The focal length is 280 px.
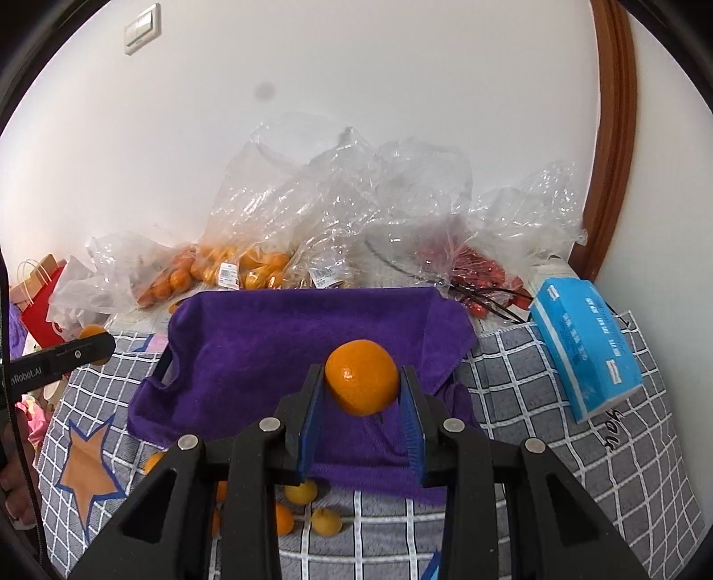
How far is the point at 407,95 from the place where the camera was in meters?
0.299

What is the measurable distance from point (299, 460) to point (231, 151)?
448 millimetres

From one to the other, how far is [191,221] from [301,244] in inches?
10.51

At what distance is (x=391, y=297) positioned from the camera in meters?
0.317

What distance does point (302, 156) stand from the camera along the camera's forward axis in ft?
1.193

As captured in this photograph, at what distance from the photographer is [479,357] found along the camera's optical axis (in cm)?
27.6

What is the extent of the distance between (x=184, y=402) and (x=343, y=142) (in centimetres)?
40.2

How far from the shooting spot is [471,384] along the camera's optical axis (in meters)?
0.254

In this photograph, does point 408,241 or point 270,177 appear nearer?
point 408,241

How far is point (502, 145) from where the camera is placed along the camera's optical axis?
13.06 inches

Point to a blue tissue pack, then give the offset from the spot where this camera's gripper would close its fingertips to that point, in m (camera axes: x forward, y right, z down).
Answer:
[584, 344], offset (0.069, 0.213, 0.002)

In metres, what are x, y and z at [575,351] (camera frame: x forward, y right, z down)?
(0.210, 0.212, 0.047)

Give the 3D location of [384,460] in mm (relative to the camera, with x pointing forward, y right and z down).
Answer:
(204, 19, 132)

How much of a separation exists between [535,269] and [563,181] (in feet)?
0.480

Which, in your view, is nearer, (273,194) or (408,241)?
(408,241)

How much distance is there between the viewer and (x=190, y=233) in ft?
1.460

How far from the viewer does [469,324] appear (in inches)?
11.00

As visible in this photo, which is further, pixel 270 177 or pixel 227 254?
pixel 227 254
